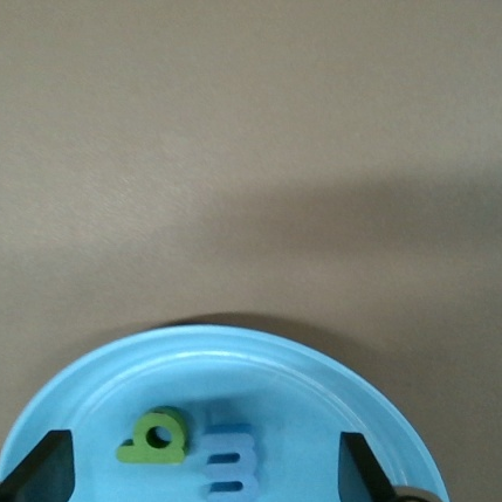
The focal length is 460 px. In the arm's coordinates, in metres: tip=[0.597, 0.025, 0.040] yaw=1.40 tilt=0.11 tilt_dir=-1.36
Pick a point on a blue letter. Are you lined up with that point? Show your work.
Blue letter: pixel (233, 463)
Going straight down, the gripper lands at: (221, 411)
Offset right in the image: about 0.006 m
Offset up in the image: about -0.022 m
Image right, in the arm's axes = (cos(yaw), sin(yaw)) = (cos(1.40), sin(1.40)) = (0.170, 0.985)
Image up, in the arm's axes = (-sin(yaw), cos(yaw)) = (-0.985, 0.170)
Move = offset right * image right + offset up * image up = 0.006 * (0.170, 0.985) + (-0.022) * (-0.985, 0.170) = (0.023, 0.002) m
Goal = tip + move = (0.597, 0.025) + (0.023, 0.002) = (0.620, 0.027) m
Distance to move = sqrt(0.023^2 + 0.002^2) = 0.023 m
Lined up (within 0.02 m)? 0.023 >= 0.02, so no
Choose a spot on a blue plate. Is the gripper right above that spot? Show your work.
Blue plate: pixel (68, 392)
Going straight down, the gripper lands at: (221, 411)
Offset right in the image: about -0.066 m
Offset up in the image: about 0.012 m
Image right, in the arm's axes = (cos(yaw), sin(yaw)) = (cos(1.40), sin(1.40)) = (0.170, 0.985)
Image up, in the arm's axes = (-sin(yaw), cos(yaw)) = (-0.985, 0.170)
Move = offset right * image right + offset up * image up = -0.066 * (0.170, 0.985) + 0.012 * (-0.985, 0.170) = (-0.023, -0.063) m
Goal = tip + move = (0.597, 0.025) + (-0.023, -0.063) = (0.574, -0.038) m
Distance to move = sqrt((-0.023)^2 + (-0.063)^2) = 0.067 m
Lined up (within 0.02 m)? 0.067 >= 0.02, so no
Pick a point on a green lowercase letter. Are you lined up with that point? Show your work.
Green lowercase letter: pixel (156, 437)
Going straight down, the gripper lands at: (221, 411)
Offset right in the image: about -0.030 m
Offset up in the image: about -0.012 m
Image right, in the arm's axes = (cos(yaw), sin(yaw)) = (cos(1.40), sin(1.40)) = (0.170, 0.985)
Image up, in the arm's axes = (-sin(yaw), cos(yaw)) = (-0.985, 0.170)
Move = offset right * image right + offset up * image up = -0.030 * (0.170, 0.985) + (-0.012) * (-0.985, 0.170) = (0.007, -0.032) m
Goal = tip + move = (0.597, 0.025) + (0.007, -0.032) = (0.604, -0.007) m
Distance to move = sqrt(0.007^2 + (-0.032)^2) = 0.033 m
Lined up (within 0.02 m)? 0.033 >= 0.02, so no
